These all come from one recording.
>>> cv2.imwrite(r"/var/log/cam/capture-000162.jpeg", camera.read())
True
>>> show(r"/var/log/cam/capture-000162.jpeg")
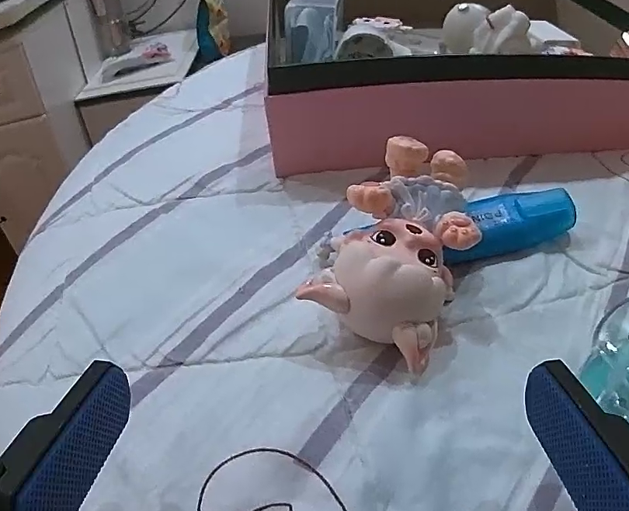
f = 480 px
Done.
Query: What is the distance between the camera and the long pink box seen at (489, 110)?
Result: 0.221 m
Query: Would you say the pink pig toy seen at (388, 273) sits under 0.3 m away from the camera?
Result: yes
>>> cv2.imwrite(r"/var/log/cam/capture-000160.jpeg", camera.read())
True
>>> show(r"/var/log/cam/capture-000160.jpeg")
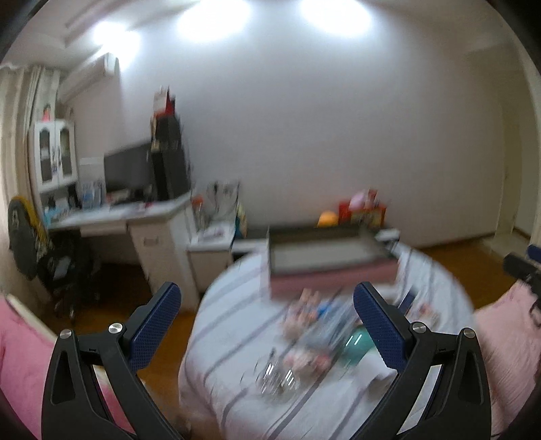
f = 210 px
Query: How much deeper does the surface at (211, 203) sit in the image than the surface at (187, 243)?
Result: 0.269 m
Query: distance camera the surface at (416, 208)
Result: 1.559 m
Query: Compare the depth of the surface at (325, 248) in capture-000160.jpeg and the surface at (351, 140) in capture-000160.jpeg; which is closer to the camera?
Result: the surface at (325, 248) in capture-000160.jpeg
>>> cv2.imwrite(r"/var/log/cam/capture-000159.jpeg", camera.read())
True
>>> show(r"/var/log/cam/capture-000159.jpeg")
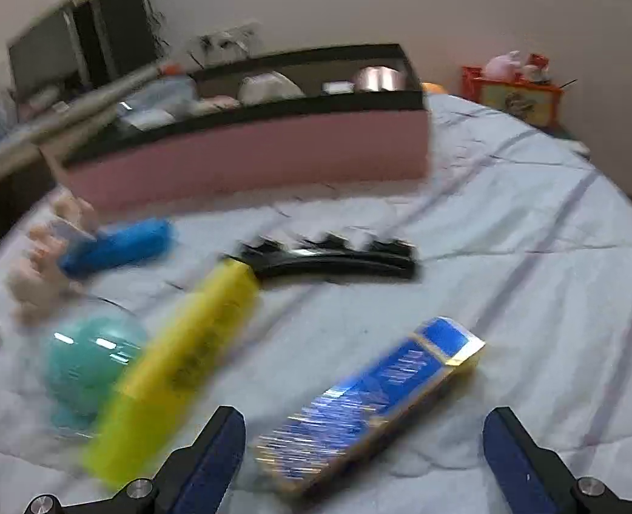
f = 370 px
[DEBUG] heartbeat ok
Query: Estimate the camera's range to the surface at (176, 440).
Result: 0.114 m
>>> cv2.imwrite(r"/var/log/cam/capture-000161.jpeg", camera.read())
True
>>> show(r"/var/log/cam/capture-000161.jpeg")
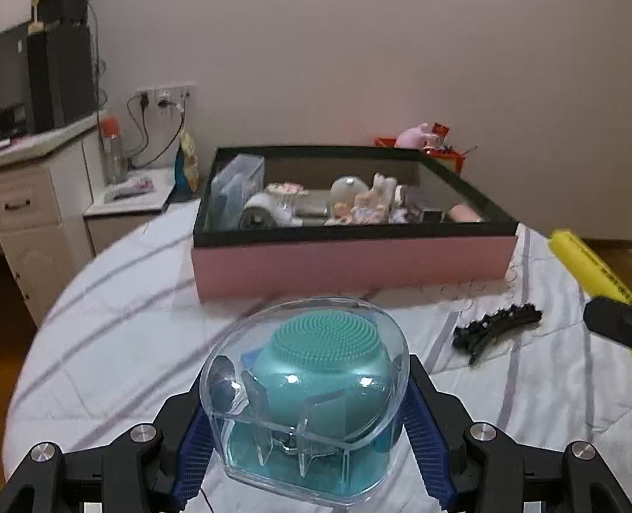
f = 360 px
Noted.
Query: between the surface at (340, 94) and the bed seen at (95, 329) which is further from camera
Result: the surface at (340, 94)
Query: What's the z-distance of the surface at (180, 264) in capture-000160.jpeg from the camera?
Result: 1.170 m
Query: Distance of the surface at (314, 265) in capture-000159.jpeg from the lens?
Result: 0.165 m
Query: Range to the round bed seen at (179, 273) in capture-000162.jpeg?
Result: 0.190 m
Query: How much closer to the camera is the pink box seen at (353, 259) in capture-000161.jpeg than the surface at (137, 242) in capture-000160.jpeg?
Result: 0.831 m
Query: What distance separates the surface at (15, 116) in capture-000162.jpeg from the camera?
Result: 0.890 m
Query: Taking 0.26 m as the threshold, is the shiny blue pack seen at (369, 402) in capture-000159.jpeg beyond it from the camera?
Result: no
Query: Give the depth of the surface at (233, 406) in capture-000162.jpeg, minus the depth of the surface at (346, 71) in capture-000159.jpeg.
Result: -0.243 m
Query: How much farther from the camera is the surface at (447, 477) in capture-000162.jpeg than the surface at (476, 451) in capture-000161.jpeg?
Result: 0.058 m
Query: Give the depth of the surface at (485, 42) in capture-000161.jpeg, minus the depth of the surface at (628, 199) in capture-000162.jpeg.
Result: 1.057 m
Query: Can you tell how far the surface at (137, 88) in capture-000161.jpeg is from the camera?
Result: 1.177 m
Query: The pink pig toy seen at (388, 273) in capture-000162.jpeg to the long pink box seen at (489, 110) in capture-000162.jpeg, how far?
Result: 0.125 m
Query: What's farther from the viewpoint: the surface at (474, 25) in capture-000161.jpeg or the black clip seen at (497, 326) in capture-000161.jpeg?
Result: the surface at (474, 25) in capture-000161.jpeg
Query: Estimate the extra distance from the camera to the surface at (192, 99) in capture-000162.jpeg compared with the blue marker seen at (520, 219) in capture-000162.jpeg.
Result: 0.129 m
